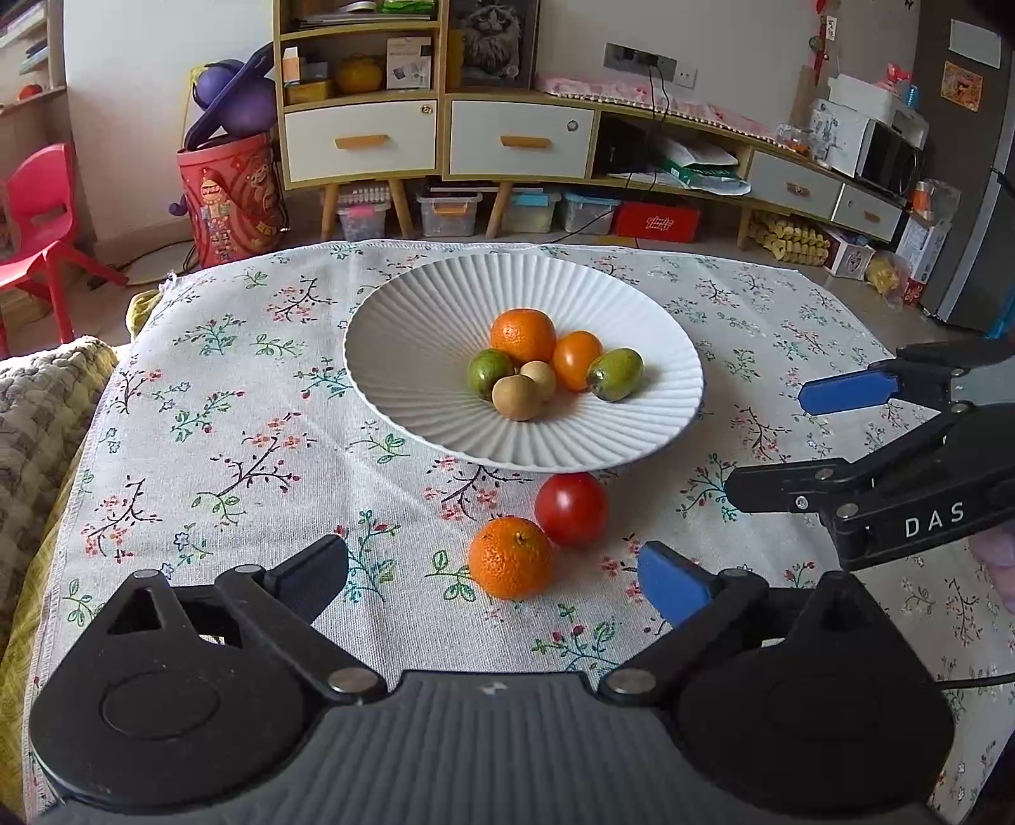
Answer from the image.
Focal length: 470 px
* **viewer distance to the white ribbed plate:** 28.2 cm
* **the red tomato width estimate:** 3.4 cm
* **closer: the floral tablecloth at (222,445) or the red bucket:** the floral tablecloth
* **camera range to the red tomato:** 20.3 cm
